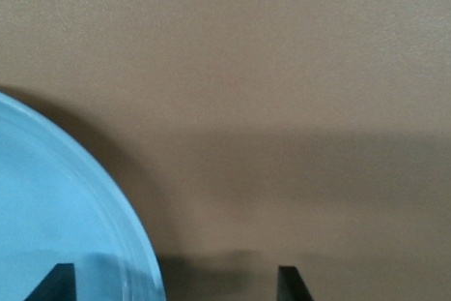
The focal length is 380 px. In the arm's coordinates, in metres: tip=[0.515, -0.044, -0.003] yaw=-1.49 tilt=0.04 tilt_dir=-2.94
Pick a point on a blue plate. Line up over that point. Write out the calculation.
Blue plate: at (1, 199)
Going straight down, the gripper lands at: (180, 272)
Gap right in the picture ≈ -0.074 m
Gap up in the picture ≈ 0.036 m
Picture right, in the arm's axes = (cos(yaw), sin(yaw)) = (cos(-1.49), sin(-1.49)) = (0.081, -0.997)
Picture up, in the arm's axes = (-sin(yaw), cos(yaw)) = (0.997, 0.081)
Move = gap right × picture right + gap up × picture up = -0.074 × (0.081, -0.997) + 0.036 × (0.997, 0.081) = (0.030, 0.077) m
Goal = tip + move = (0.515, -0.044) + (0.030, 0.077) = (0.545, 0.033) m
Length of the move = √(0.030² + 0.077²) = 0.083 m
Lined up before the move (within 0.02 m)? 0.083 ≥ 0.02, so no
